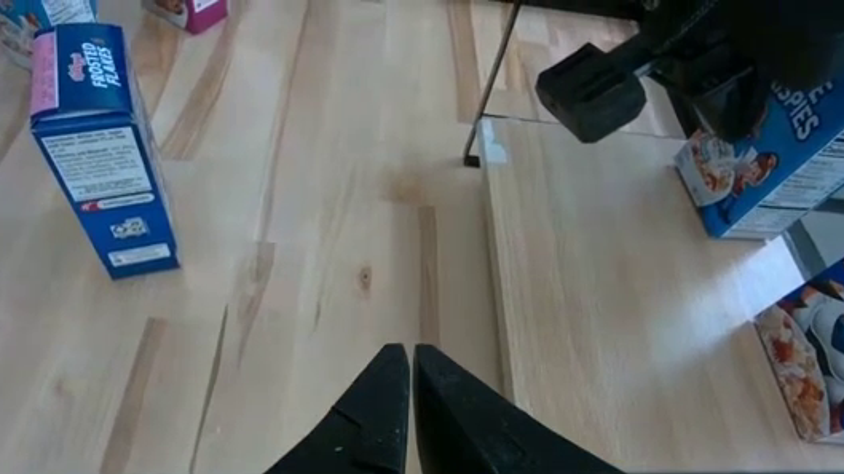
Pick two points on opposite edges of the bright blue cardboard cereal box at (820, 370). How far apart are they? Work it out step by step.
Physical size ≈ 8.2 cm
Edge pixels: (820, 273), (820, 441)
Apparent size = 441 - 273 = 168 px
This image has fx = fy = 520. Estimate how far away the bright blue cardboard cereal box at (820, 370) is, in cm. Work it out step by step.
Depth = focal length * physical size / apparent size = 520 * 8.2 / 168 = 25.4 cm
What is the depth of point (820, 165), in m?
0.267
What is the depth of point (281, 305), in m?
0.318
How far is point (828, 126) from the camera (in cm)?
25.1
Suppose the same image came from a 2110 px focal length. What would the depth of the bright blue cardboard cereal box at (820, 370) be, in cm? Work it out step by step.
Depth = focal length * physical size / apparent size = 2110 * 8.2 / 168 = 103.0 cm
